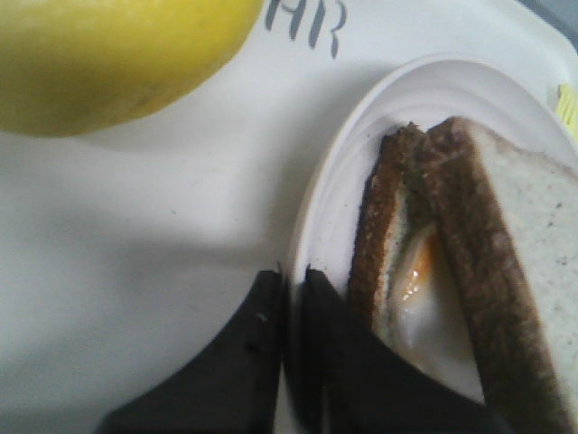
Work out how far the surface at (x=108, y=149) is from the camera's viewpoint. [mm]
128 millimeters
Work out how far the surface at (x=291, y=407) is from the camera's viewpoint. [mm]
112 millimeters
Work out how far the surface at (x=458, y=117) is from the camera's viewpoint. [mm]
154 millimeters
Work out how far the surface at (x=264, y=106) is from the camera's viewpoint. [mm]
165 millimeters
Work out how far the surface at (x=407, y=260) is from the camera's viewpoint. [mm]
160 millimeters
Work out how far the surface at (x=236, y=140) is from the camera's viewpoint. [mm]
155 millimeters
